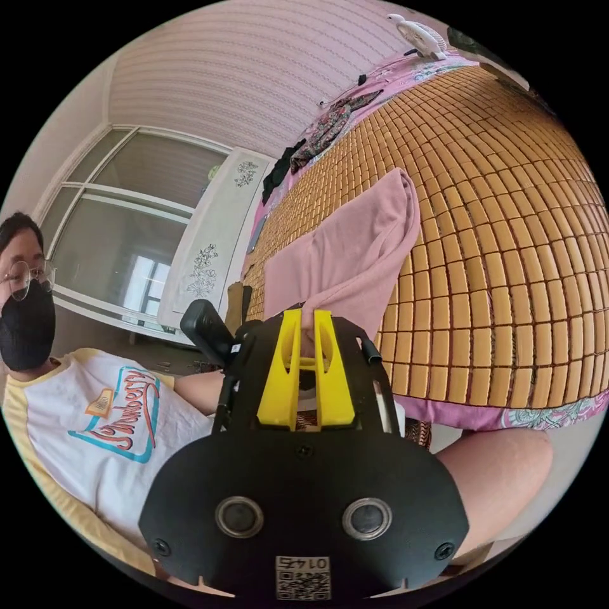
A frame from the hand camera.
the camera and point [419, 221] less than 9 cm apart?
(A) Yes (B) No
B

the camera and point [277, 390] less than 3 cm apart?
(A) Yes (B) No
B

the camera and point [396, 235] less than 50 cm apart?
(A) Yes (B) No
A

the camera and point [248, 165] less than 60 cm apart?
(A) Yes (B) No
B

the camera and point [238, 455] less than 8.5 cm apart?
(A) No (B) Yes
B

